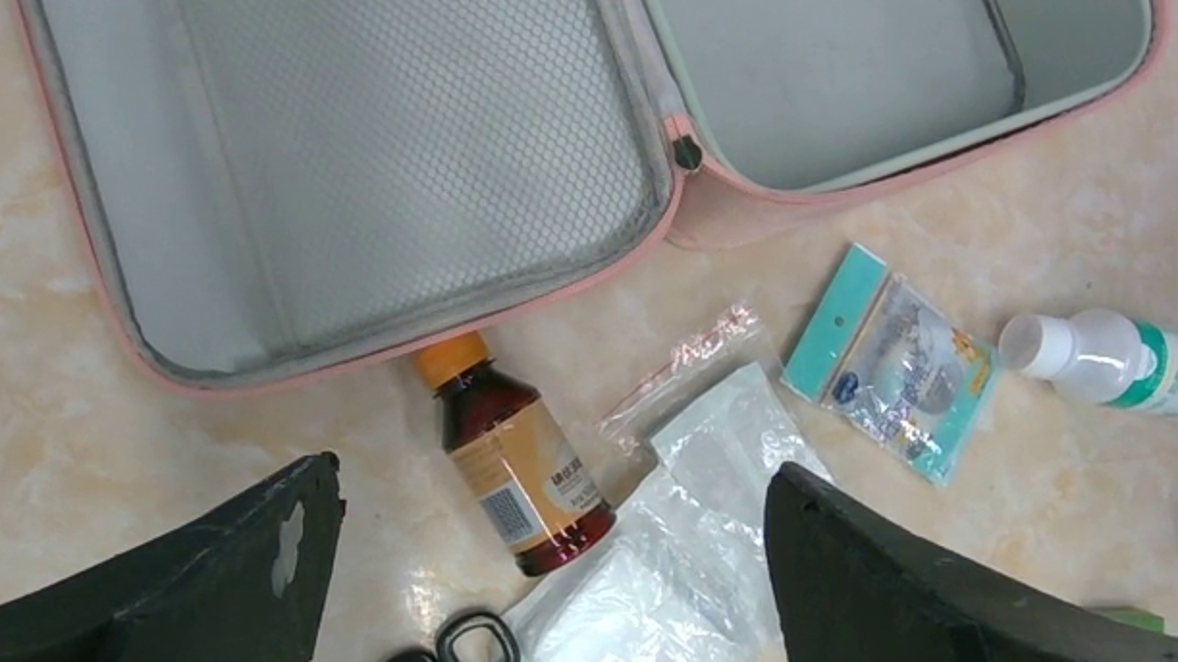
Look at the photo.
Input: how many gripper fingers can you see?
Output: there are two gripper fingers.
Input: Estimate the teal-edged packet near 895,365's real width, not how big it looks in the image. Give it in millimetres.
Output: 93 millimeters or so.
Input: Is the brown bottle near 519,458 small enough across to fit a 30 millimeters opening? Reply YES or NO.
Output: NO
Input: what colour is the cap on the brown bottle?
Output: orange
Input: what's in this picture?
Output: an open pink case with a grey lining lies on a marbled tan surface, with a couple of bottles, some clear plastic bags and a small packet near it, and dark gripper fingers at the bottom.
